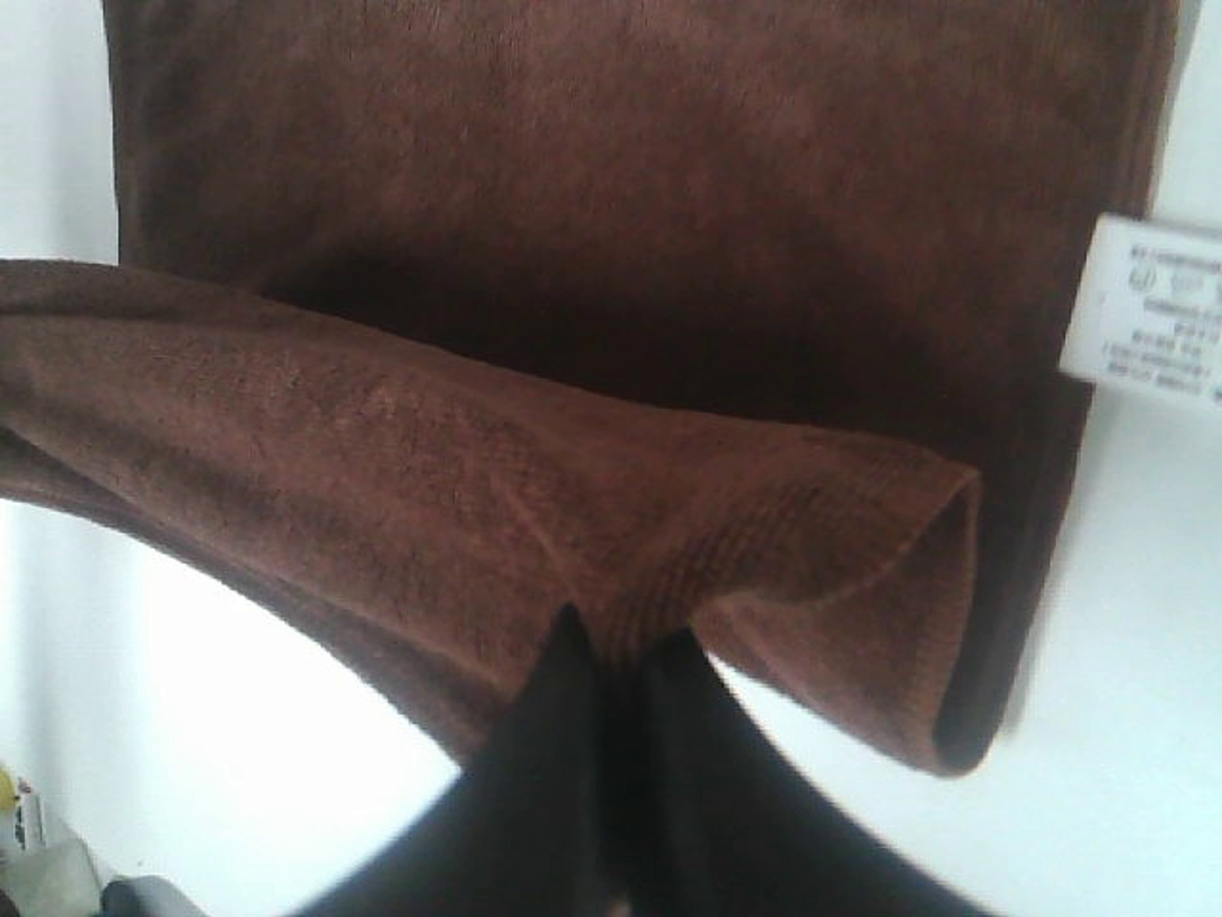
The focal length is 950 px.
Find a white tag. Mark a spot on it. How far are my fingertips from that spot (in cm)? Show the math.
Where the fingertips would meet: at (612, 674), depth: about 12.0 cm
White tag: at (1159, 308), depth: about 15.6 cm
Forward = object depth - fingertip depth = 15.6 - 12.0 = 3.6 cm
Right of the fingertips: about 8.9 cm
Down from the fingertips: about -5.0 cm
Straight-line distance = sqrt(forward^2 + right^2 + down^2) = sqrt(3.6^2 + 8.9^2 + (-5.0)^2) = 10.8 cm
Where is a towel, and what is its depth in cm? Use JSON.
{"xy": [631, 230], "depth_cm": 21.2}
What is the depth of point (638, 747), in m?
0.094
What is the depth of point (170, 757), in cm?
38.6
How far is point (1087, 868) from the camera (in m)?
0.180
